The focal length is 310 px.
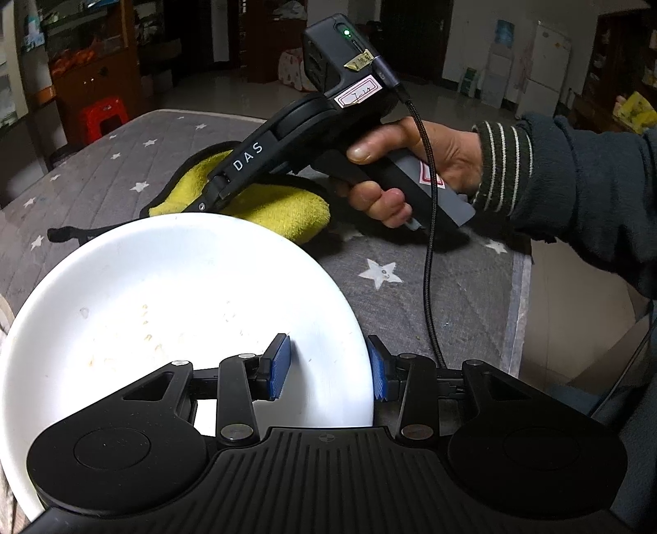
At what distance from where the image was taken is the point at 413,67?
3.523 metres

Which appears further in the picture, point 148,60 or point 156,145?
point 148,60

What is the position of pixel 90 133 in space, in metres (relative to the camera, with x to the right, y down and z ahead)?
(-1.480, -0.852, 1.349)

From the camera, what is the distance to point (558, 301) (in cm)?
109.1

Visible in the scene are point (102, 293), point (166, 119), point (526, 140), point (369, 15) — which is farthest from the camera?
point (369, 15)

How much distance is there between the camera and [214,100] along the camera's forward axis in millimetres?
2653

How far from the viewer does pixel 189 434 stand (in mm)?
56

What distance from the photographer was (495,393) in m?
0.078

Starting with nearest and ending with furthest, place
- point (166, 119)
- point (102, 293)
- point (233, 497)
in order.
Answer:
point (233, 497) < point (102, 293) < point (166, 119)

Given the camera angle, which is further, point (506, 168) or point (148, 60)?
point (148, 60)

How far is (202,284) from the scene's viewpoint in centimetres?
17.9

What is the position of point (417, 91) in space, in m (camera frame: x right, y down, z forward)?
(1.130, -2.250, 3.284)

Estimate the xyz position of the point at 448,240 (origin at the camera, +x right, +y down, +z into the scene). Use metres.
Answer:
(0.105, -0.026, 0.252)

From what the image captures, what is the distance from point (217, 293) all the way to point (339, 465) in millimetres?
144

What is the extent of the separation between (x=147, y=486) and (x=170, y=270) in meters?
0.162

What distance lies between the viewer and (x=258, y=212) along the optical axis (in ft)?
0.643

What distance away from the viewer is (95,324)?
16.0 cm

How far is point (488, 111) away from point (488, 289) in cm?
403.4

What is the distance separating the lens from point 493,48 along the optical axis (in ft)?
9.087

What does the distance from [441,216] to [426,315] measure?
0.072m

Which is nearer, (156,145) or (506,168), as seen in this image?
(506,168)

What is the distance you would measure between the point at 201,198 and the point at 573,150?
11.11 inches

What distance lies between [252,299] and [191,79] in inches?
187.67
